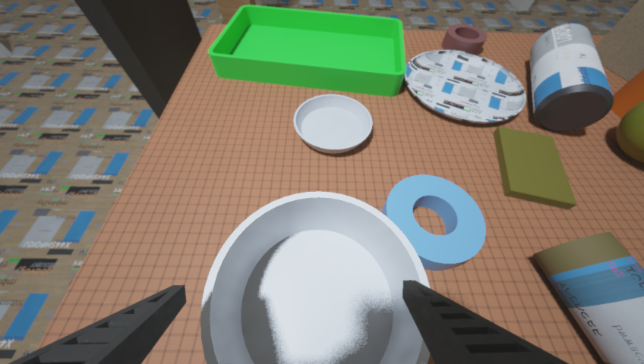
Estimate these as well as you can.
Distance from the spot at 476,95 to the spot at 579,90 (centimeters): 8.3
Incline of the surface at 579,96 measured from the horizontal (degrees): 90
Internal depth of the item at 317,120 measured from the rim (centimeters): 1.1
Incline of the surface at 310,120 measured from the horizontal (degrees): 0
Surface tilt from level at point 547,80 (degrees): 70
